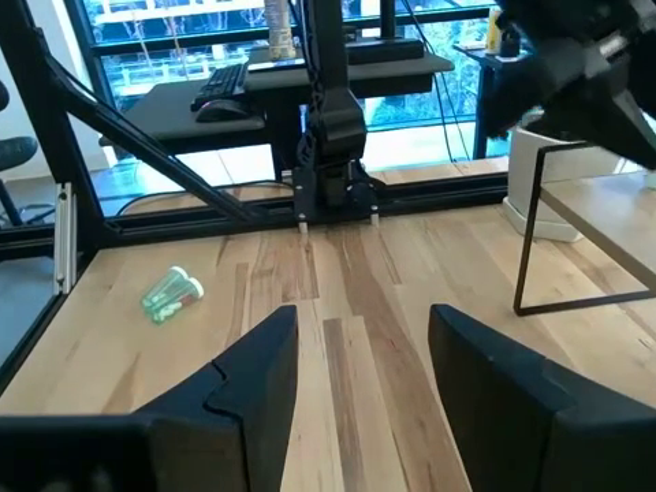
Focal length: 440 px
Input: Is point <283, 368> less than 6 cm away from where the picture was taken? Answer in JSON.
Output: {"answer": false}
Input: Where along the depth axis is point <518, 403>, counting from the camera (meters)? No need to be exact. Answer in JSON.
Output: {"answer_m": 0.07}
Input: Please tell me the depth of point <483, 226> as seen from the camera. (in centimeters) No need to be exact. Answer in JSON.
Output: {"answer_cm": 63}
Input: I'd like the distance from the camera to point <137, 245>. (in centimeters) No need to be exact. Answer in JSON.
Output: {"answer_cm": 65}
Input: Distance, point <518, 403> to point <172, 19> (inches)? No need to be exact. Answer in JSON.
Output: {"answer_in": 155}
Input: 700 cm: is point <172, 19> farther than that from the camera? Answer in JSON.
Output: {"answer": false}
